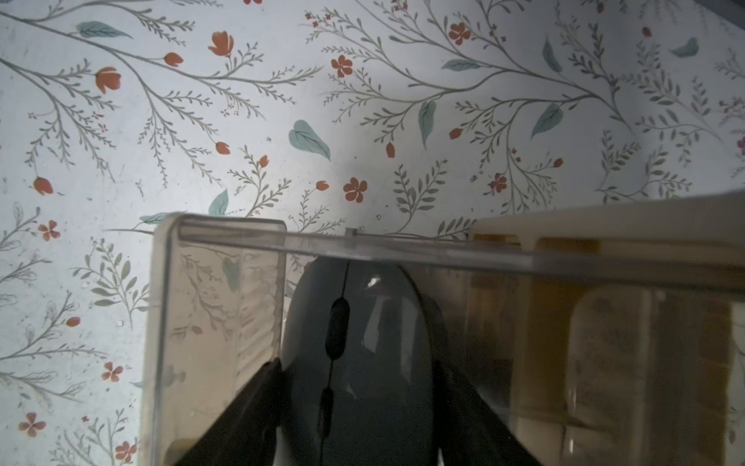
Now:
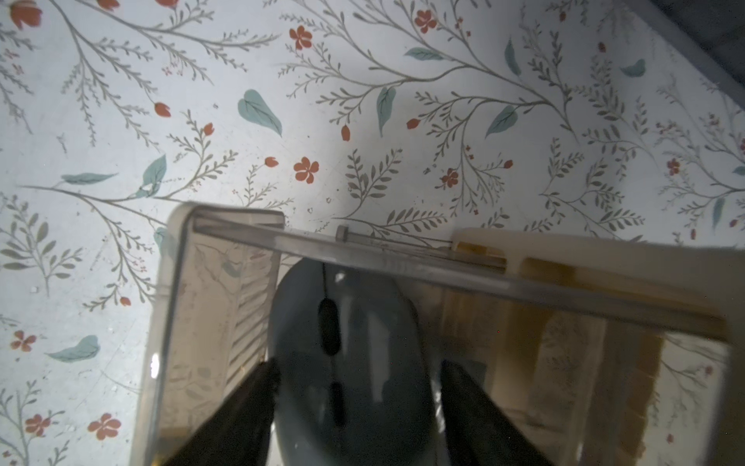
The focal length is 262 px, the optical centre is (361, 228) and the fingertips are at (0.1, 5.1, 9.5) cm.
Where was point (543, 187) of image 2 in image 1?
[599, 182]
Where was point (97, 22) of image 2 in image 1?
[165, 78]
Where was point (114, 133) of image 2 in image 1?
[182, 174]
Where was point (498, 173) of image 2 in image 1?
[548, 173]
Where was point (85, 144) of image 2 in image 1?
[158, 186]
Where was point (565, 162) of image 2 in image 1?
[619, 154]
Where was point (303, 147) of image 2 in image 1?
[351, 168]
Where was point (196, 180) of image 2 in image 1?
[255, 209]
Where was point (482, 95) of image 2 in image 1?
[523, 96]
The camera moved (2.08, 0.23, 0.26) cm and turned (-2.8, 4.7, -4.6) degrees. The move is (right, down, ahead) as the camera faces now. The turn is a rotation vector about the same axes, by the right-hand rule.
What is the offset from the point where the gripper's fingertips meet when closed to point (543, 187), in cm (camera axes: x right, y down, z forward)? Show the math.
Same point in image 1: (599, 182)
Lens distortion: small
Without the rotation = (599, 182) rotated by (2.8, -4.7, 4.6) degrees = (567, 190)
Shift in x = 567 - 543 = 24 px
Pixels from centre = 567 - 361 = 206 px
Depth = (focal length * move right - pixels from centre * move ahead) / shift = (262 * 2.08 - 206 * 0.26) / 24 = (544.96 - 53.56) / 24 = 491.4 / 24 = 20.5 cm
Right of the camera ≈ 14.4 cm
Down from the camera ≈ -3.0 cm
From the fingertips = (right, down, depth) - fingertips = (14.4, -3.0, 20.5) - (0.1, 5.1, 9.5) = (14.3, -8.1, 11.0) cm
Between the fingers? no
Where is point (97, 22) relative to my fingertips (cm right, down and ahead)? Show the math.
Same point in image 1: (165, 78)
Lens distortion: small
Without the rotation = (165, 78) rotated by (2.8, -4.7, 4.6) degrees = (137, 31)
Shift in x = 137 - 97 = 40 px
Pixels from centre = 137 - 361 = -224 px
Depth = (focal length * move right - pixels from centre * move ahead) / shift = (262 * 2.08 - (-224) * 0.26) / 40 = (544.96 - (-58.24)) / 40 = 603.2 / 40 = 15.1 cm
Right of the camera ≈ -15.3 cm
Down from the camera ≈ -11.2 cm
From the fingertips = (right, down, depth) - fingertips = (-15.3, -11.2, 15.1) - (0.1, 5.1, 9.5) = (-15.4, -16.3, 5.6) cm
Between the fingers? no
